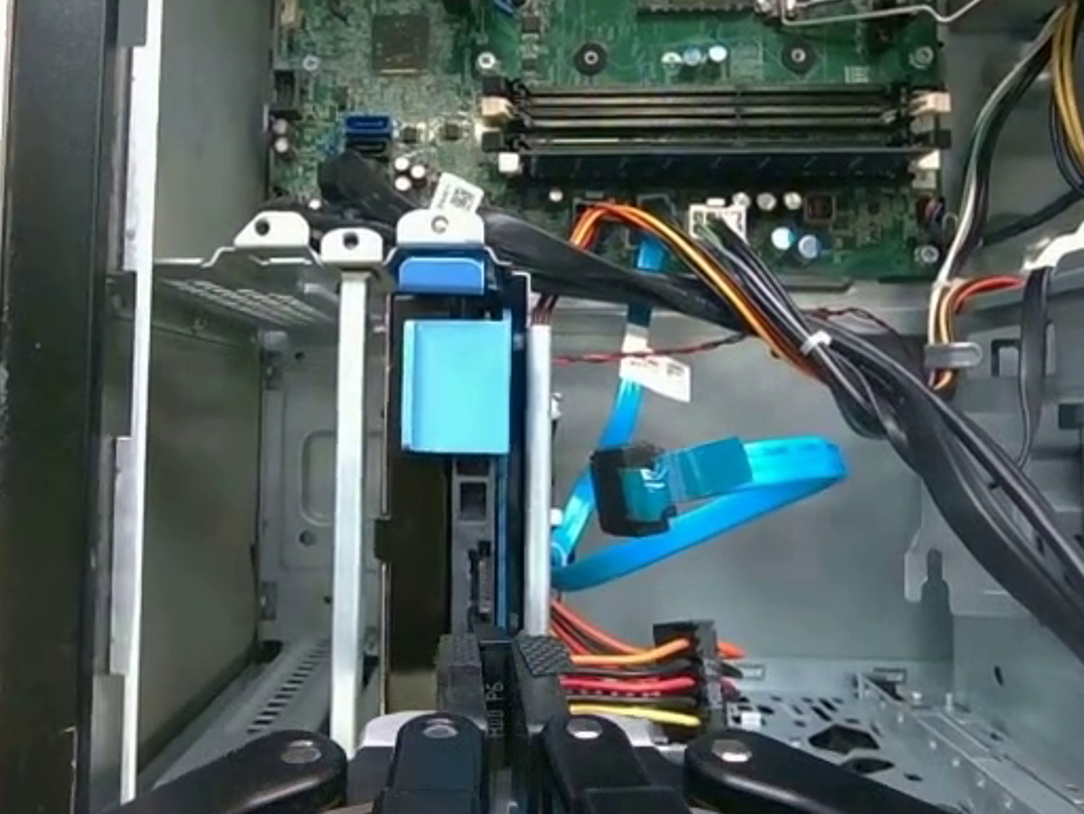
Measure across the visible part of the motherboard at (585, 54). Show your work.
True size: about 24.4 cm
Edge pixels: (276, 52), (941, 58)
Size in the image = sqrt((941 - 276)^2 + (58 - 52)^2) = 665 px
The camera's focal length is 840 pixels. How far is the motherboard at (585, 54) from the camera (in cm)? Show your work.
Distance from the camera = focal length * true size / size in the image = 840 * 24.4 / 665 = 30.8 cm
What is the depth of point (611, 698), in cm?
16.6
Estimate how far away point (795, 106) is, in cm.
29.6
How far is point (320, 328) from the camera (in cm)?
31.5
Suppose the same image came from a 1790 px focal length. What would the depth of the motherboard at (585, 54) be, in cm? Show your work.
Distance from the camera = focal length * true size / size in the image = 1790 * 24.4 / 665 = 65.7 cm
